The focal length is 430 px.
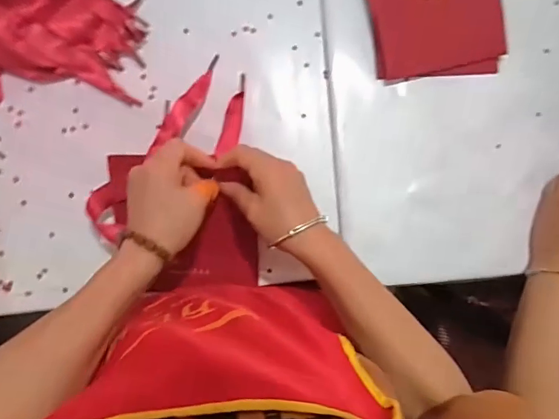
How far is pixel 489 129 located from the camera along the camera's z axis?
1.587ft

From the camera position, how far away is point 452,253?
46.7 cm

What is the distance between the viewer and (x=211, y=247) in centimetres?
45.5

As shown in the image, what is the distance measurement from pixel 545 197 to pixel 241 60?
367 millimetres

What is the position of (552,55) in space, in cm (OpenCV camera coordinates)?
(31.3, -17.2, 49.3)

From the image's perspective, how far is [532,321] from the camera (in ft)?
1.32

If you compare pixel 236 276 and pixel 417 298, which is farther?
pixel 417 298

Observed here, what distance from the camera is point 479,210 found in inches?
18.33

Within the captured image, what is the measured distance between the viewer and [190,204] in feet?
1.19

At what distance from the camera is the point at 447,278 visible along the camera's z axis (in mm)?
467

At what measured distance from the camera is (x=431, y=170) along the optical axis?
48.0 centimetres

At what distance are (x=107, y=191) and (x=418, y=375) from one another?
0.33 m

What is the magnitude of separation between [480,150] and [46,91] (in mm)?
461

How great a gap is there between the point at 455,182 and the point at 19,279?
471 millimetres

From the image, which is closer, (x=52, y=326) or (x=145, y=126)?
(x=52, y=326)

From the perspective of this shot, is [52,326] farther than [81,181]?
No

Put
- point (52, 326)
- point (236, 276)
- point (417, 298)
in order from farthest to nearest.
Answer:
point (417, 298)
point (236, 276)
point (52, 326)

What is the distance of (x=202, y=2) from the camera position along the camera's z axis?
48.3 cm

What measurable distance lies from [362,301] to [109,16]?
0.36m

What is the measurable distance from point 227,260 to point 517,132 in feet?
1.17

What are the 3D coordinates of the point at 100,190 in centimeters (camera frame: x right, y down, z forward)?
(-16.7, -1.4, 43.3)

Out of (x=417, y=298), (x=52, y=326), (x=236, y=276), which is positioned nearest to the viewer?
(x=52, y=326)

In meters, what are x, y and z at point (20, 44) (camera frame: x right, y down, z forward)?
(-0.234, -0.146, 0.442)
